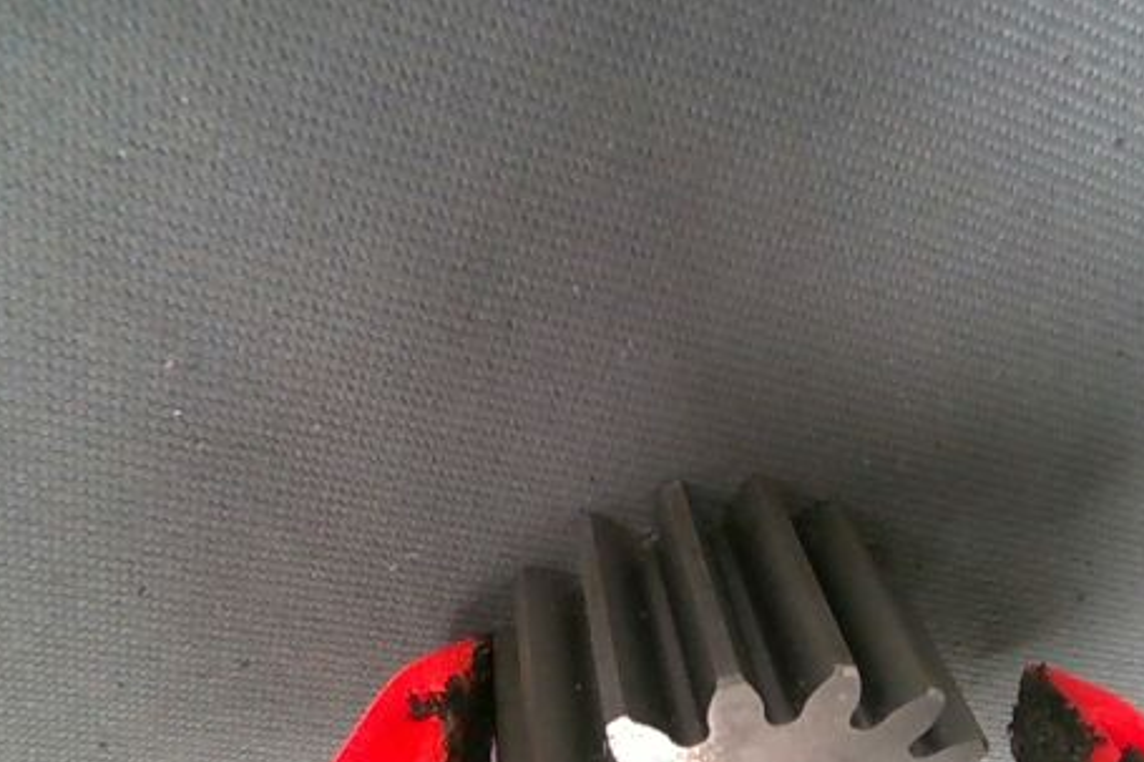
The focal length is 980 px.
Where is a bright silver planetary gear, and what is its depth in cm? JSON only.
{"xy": [737, 740], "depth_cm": 7.5}
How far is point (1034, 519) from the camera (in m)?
0.098
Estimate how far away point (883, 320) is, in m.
0.082
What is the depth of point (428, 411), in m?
0.080
